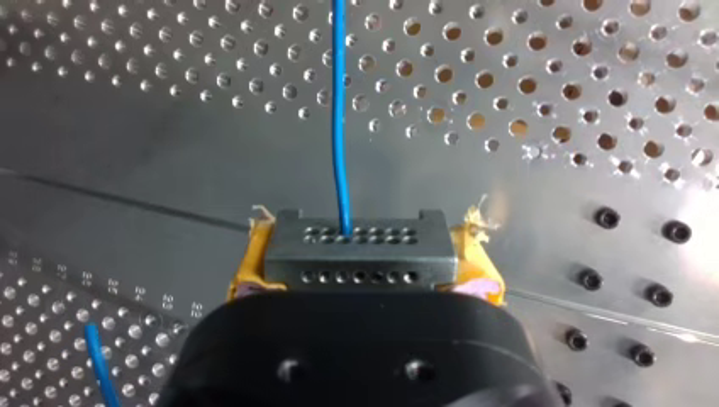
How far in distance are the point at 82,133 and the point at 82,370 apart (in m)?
0.154

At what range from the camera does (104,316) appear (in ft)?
1.064

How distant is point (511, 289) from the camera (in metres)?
0.256

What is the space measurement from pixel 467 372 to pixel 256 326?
0.107ft

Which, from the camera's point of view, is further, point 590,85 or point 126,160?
point 126,160

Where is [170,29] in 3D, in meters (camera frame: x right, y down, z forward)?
(-0.106, -0.102, 0.290)

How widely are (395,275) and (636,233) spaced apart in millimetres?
174

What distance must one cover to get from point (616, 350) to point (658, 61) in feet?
0.444

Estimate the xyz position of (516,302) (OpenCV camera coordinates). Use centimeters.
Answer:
(8.0, 4.7, 25.5)

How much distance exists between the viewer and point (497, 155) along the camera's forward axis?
0.821 feet

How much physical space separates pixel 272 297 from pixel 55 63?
304mm

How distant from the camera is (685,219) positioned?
0.232 m

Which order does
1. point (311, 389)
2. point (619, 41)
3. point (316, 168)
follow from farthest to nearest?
point (316, 168)
point (619, 41)
point (311, 389)

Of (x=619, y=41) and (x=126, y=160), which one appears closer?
(x=619, y=41)

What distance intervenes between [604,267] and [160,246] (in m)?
0.246

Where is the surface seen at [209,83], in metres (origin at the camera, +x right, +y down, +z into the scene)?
(-0.084, -0.071, 0.287)

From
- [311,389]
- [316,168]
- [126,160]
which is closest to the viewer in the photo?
[311,389]

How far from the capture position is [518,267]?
25.4cm

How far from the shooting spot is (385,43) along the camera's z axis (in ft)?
0.851

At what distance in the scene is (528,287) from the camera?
25.3 centimetres

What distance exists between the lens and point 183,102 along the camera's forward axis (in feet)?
0.961

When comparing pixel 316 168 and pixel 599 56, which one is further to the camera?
pixel 316 168

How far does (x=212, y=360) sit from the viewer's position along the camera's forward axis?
0.074 metres
